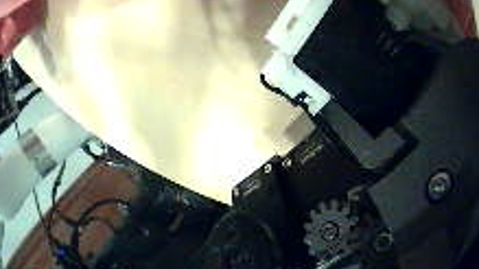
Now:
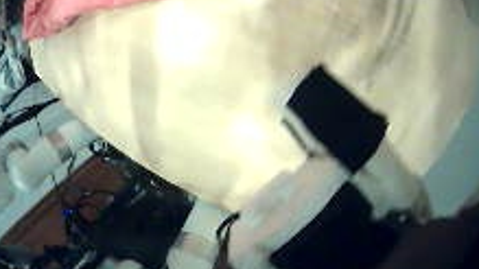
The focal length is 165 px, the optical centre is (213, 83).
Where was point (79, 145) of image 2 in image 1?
[67, 147]
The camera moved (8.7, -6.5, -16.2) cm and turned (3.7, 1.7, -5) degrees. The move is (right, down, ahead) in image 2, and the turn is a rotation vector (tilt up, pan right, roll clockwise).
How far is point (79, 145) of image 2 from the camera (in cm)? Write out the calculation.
In image 1: (67, 147)
Lens distortion: too large to triangulate
Depth ≈ 38.7 cm
